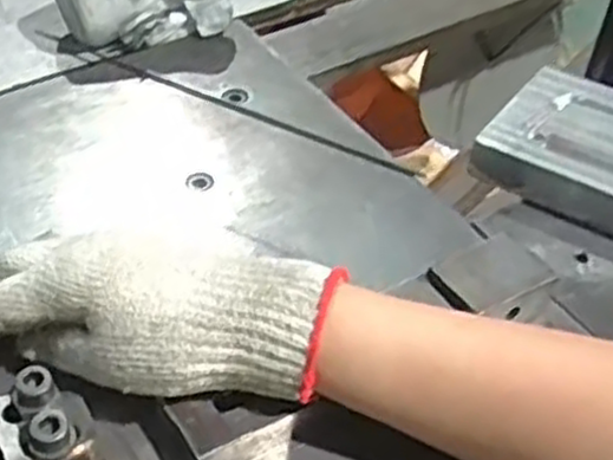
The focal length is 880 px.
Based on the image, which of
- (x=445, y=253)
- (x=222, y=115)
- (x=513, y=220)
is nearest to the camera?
(x=445, y=253)

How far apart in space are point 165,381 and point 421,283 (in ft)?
0.477

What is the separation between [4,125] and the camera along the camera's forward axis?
55.3 cm

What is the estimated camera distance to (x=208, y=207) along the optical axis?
507 millimetres

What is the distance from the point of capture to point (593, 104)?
0.551 meters

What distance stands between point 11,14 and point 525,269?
43.8cm

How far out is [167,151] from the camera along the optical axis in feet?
1.773

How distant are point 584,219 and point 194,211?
21.5cm

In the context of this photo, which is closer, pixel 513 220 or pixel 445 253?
pixel 445 253

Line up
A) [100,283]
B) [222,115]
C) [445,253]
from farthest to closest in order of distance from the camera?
[222,115], [445,253], [100,283]

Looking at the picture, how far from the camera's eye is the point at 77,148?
54.3cm

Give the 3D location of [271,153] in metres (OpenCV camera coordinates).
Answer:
(-0.023, -0.047, 0.540)

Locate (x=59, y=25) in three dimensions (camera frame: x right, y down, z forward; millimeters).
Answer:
(-186, -154, 647)

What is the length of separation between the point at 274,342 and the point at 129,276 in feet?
0.221

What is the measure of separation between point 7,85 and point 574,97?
0.365 m

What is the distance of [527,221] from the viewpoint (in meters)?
0.509

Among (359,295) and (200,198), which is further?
(200,198)

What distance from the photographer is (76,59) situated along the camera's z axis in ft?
2.018

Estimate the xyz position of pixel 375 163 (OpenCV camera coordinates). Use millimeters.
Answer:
(39, -39, 531)

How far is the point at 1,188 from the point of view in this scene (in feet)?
1.672

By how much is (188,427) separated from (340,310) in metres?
0.083

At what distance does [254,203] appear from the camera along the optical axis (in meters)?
0.508
